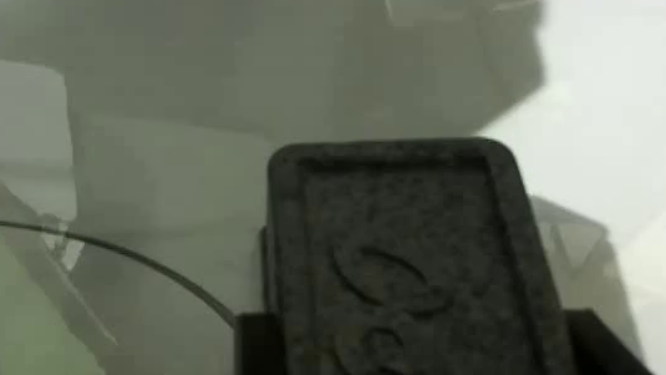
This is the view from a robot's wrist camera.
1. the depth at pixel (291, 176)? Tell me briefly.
That's 17.3 cm.
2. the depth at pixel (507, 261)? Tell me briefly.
That's 16.6 cm.
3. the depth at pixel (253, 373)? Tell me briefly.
That's 13.7 cm.
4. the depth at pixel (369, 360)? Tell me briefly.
That's 14.9 cm.
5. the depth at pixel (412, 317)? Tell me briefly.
That's 15.6 cm.
